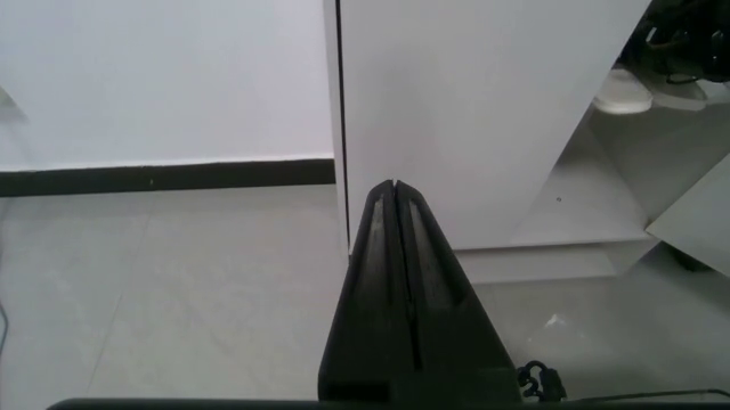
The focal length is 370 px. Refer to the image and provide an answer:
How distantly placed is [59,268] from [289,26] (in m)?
0.559

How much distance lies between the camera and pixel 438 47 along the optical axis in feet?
0.940

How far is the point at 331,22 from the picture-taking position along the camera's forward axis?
10.37 inches

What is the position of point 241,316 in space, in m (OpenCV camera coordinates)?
(-0.193, 0.170, 0.592)

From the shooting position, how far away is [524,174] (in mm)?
408

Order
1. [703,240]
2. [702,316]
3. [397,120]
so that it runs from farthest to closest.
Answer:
[702,316]
[703,240]
[397,120]

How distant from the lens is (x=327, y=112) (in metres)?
0.619

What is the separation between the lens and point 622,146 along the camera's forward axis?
57.7cm

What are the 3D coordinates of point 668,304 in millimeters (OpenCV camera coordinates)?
(518, 161, 617)

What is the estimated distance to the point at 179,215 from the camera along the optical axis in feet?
2.261

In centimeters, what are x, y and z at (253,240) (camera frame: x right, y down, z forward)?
(-19.4, 5.6, 66.6)

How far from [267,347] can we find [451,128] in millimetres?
427

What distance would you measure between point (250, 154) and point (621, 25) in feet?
1.850

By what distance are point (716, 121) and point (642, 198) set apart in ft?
0.479

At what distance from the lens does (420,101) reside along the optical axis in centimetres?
32.4

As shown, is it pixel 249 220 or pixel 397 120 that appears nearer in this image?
pixel 397 120

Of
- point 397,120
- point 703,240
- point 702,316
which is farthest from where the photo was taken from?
point 702,316

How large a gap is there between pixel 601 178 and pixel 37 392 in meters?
0.899

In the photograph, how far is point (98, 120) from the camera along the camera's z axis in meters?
0.600

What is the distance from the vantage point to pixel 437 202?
43.9cm

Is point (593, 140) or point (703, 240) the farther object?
point (593, 140)

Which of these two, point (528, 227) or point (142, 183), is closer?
point (528, 227)

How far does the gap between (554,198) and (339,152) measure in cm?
37.1
